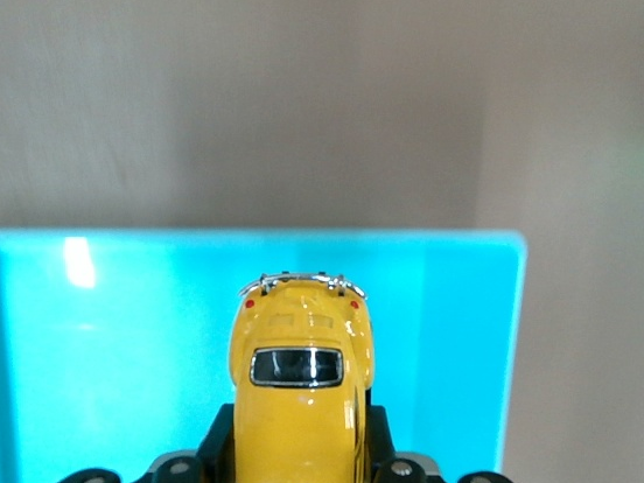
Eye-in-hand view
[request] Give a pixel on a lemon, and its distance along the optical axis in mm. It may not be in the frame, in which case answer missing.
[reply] missing
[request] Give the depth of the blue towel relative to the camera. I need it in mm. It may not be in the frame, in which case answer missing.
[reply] missing
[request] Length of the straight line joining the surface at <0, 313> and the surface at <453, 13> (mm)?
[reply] 311 millimeters
